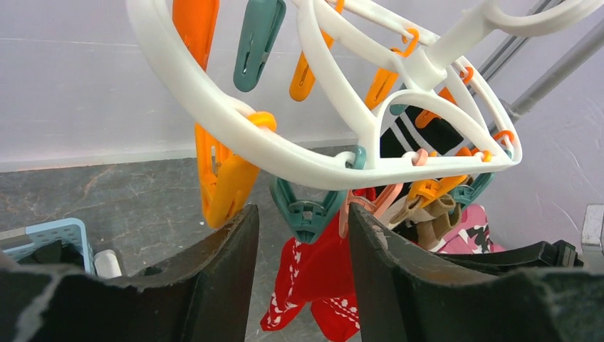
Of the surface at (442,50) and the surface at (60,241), the surface at (60,241) is lower.
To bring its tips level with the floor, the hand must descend 42.4 centimeters.
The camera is 55.3 centimeters above the floor.
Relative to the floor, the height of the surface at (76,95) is 13.9 centimeters.
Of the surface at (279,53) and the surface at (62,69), the surface at (62,69) is lower.
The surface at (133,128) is 6.0 centimeters above the floor.
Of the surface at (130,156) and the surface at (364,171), the surface at (130,156) is lower.
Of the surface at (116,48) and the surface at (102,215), the surface at (116,48) is higher.
